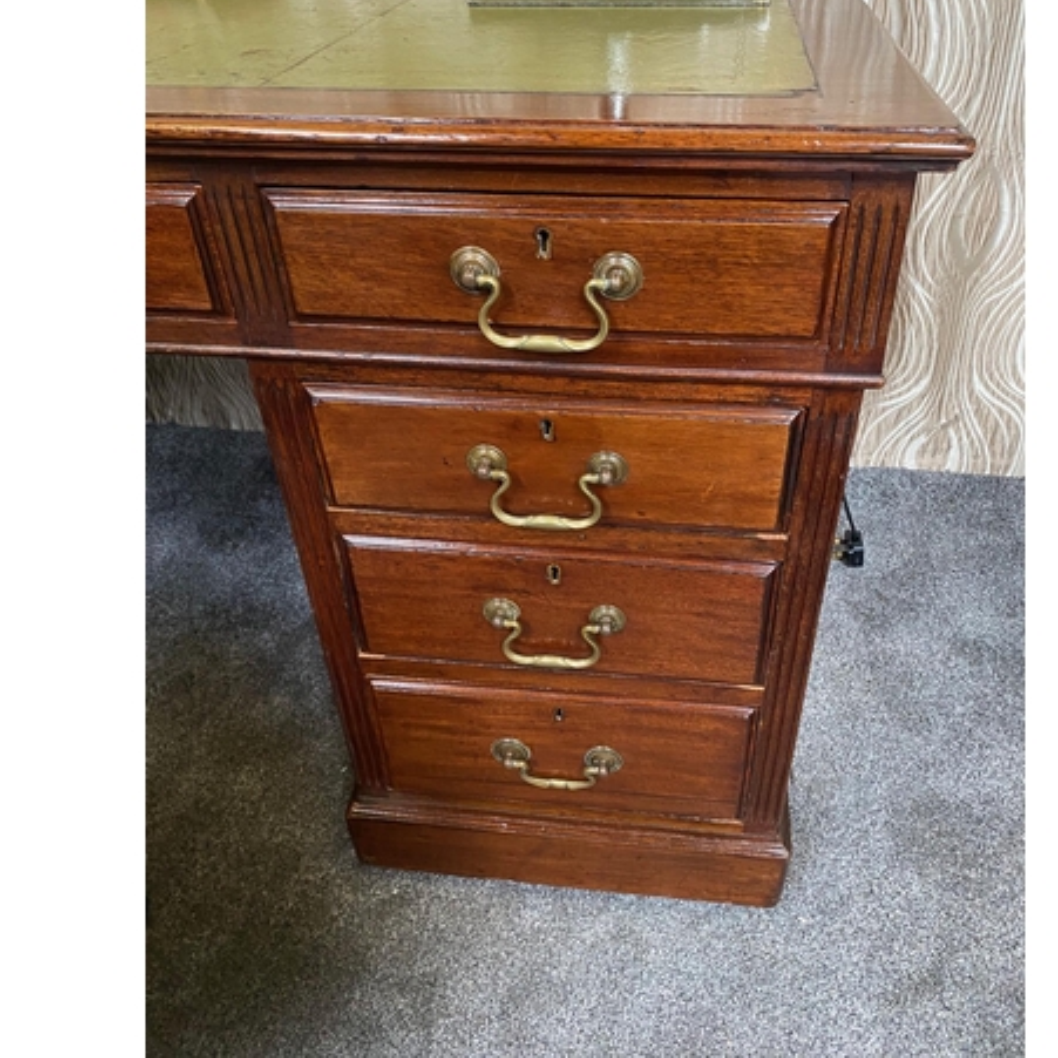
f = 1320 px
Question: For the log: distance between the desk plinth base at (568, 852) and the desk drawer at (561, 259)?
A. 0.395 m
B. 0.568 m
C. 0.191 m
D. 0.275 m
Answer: B

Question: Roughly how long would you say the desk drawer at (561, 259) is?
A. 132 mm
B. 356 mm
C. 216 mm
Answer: B

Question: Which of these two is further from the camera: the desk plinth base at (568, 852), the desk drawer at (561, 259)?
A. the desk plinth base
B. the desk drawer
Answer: A

